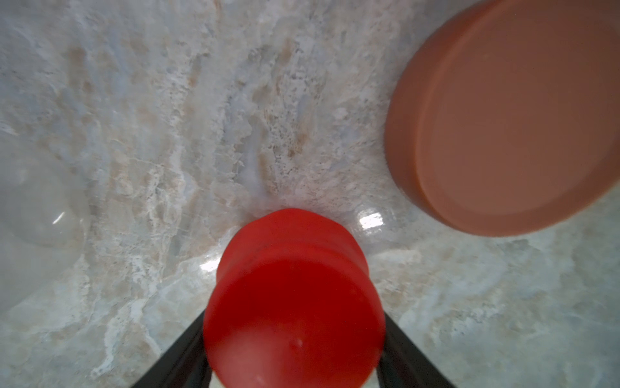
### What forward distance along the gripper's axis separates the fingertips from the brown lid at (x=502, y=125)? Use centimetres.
1.5 cm

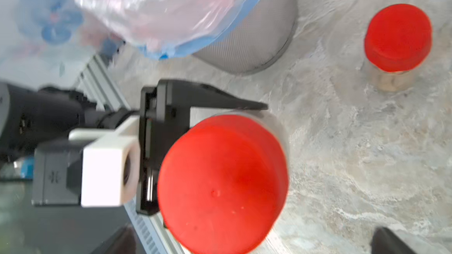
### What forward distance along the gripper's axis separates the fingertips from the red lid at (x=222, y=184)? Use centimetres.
3.0 cm

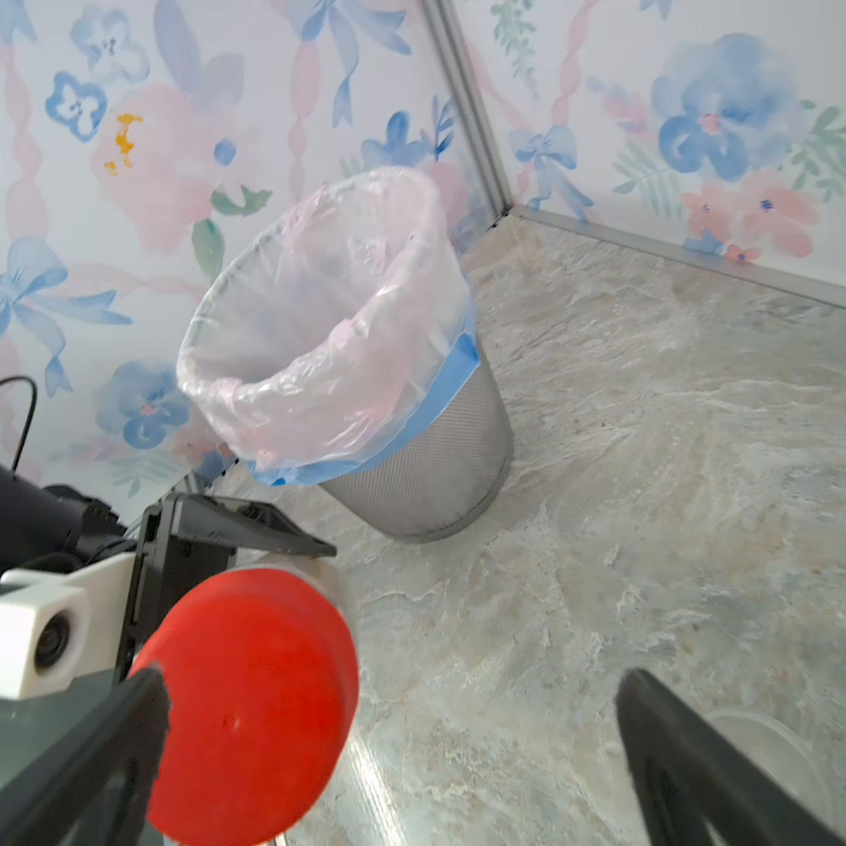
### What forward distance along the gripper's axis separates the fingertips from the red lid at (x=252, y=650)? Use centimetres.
3.2 cm

